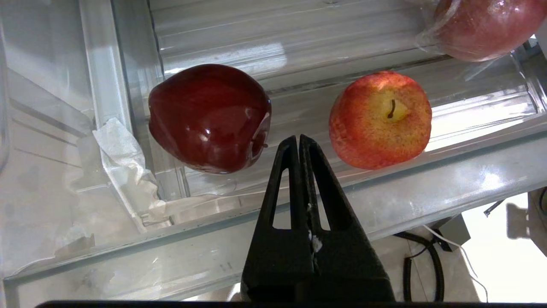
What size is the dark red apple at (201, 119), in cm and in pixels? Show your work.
Physical size: about 8.5 cm
Endpoints: (149, 119), (270, 119)
Apparent size = 270 - 149 = 121 px
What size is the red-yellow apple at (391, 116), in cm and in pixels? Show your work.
Physical size: about 7.2 cm
Endpoints: (329, 134), (430, 106)
Apparent size = sqrt((430 - 329)^2 + (134 - 106)^2) = 105 px
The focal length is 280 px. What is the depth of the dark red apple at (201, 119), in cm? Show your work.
Depth = focal length * physical size / apparent size = 280 * 8.5 / 121 = 19.7 cm
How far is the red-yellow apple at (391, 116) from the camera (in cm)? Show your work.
Depth = focal length * physical size / apparent size = 280 * 7.2 / 105 = 19.2 cm
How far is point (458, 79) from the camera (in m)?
0.29
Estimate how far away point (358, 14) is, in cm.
28.4
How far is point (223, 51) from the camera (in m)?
0.27
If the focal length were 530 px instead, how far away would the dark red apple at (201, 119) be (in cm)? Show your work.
Depth = focal length * physical size / apparent size = 530 * 8.5 / 121 = 37.2 cm
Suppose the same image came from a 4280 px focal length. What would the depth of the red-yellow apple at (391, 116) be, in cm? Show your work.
Depth = focal length * physical size / apparent size = 4280 * 7.2 / 105 = 293.5 cm
